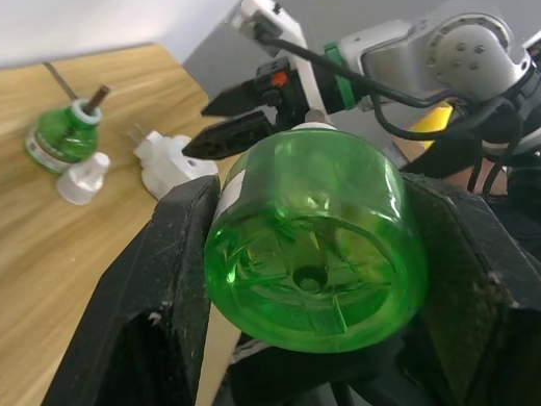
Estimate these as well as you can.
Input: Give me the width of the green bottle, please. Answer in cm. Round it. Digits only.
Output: 4
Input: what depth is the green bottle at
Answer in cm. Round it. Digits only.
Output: 7
